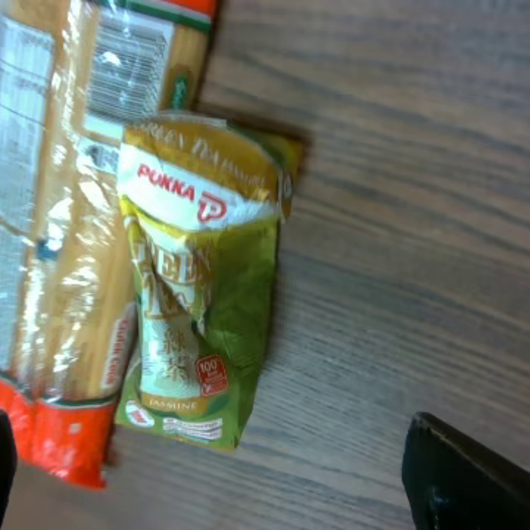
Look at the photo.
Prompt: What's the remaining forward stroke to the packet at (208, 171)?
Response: ~0.073 metres

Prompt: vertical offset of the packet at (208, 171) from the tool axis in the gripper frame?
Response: up 0.036 metres

